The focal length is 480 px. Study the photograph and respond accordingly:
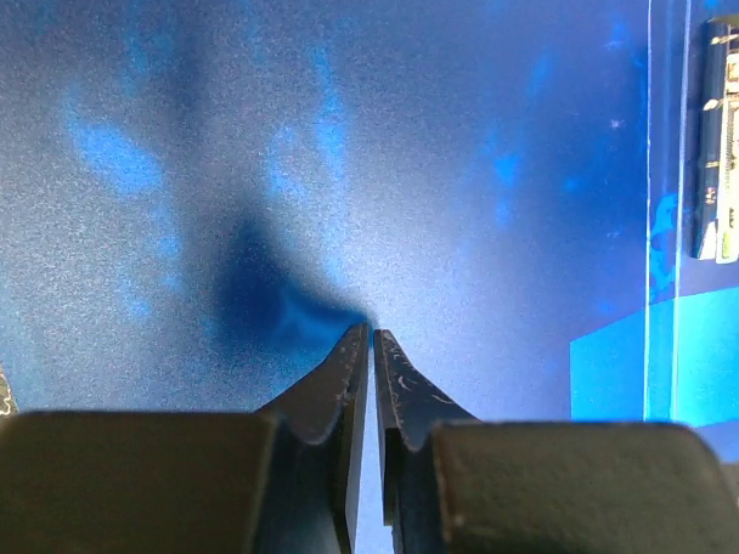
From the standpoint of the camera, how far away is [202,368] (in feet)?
0.49

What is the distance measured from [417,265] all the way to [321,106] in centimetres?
6.3

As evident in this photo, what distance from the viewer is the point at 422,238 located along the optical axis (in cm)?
17.0

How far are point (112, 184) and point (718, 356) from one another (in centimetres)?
27.8

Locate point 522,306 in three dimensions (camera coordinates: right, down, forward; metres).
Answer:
(0.062, 0.012, 0.191)

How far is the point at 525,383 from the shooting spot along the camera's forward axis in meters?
0.20

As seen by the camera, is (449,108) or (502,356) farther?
(502,356)

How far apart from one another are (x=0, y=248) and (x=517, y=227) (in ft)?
0.55

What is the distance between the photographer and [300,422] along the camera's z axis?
77 mm

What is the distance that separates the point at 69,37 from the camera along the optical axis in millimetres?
124

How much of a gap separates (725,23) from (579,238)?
10.8 cm

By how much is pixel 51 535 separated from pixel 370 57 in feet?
0.50

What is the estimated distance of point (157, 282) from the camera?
142mm

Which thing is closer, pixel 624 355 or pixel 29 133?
pixel 29 133

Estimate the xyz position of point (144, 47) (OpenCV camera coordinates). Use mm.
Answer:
(-62, -63, 130)

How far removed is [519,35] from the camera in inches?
6.63

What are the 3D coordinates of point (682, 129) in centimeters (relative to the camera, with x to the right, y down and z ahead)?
(13.5, -6.4, 20.1)

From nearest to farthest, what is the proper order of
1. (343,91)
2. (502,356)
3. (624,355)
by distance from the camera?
(343,91) → (502,356) → (624,355)

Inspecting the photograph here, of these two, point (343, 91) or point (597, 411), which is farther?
point (597, 411)

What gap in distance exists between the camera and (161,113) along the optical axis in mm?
135

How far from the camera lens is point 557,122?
0.592 ft

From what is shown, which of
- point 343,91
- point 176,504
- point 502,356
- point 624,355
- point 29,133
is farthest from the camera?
point 624,355

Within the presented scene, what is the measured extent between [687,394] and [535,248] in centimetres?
12.6
